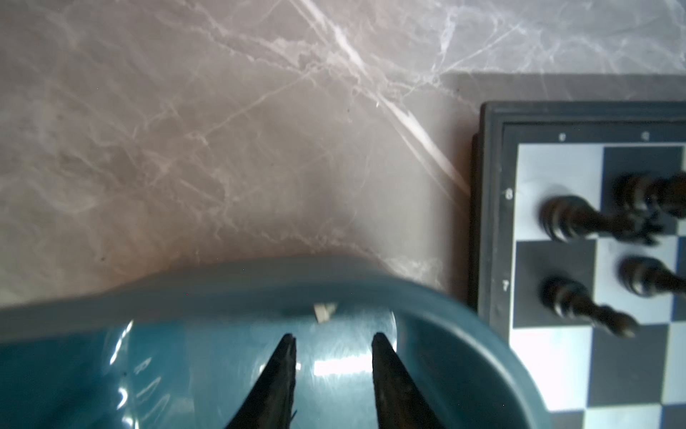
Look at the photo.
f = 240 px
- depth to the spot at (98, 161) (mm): 106
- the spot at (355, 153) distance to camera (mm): 112
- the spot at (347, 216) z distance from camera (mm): 113
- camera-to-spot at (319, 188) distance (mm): 112
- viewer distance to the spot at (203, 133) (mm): 108
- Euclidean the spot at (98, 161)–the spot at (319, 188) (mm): 98
